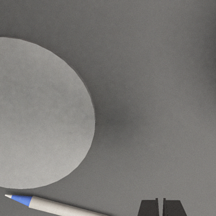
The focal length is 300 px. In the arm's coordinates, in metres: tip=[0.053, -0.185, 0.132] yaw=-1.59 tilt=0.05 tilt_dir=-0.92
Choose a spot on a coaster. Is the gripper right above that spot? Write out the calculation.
Coaster: at (20, 113)
Spot straight below the gripper: (151, 147)
Offset right in the image ≈ -0.079 m
Offset up in the image ≈ 0.025 m
Image right, in the arm's axes = (cos(yaw), sin(yaw)) = (cos(-1.59), sin(-1.59)) = (-0.019, -1.000)
Image up, in the arm's axes = (-sin(yaw), cos(yaw)) = (1.000, -0.019)
Move = offset right * image right + offset up * image up = -0.079 * (-0.019, -1.000) + 0.025 * (1.000, -0.019) = (0.027, 0.079) m
Target = tip + move = (0.053, -0.185) + (0.027, 0.079) = (0.080, -0.106) m
Length of the move = sqrt(0.027^2 + 0.079^2) = 0.083 m
Lined up (within 0.02 m)? 0.083 >= 0.02, so no
